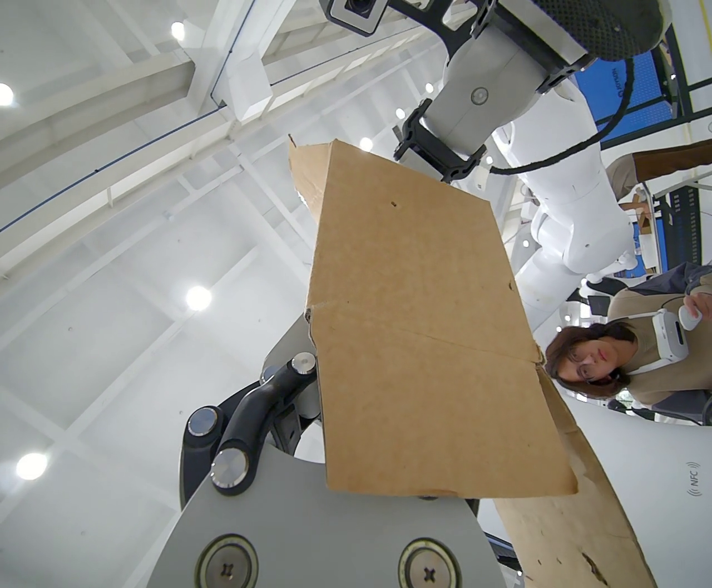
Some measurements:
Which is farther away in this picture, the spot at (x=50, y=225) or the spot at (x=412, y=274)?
spot at (x=50, y=225)
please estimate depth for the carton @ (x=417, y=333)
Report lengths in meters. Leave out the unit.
0.07
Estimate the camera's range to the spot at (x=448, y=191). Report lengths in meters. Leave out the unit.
0.11
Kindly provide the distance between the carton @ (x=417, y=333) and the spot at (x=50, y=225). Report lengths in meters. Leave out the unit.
4.63
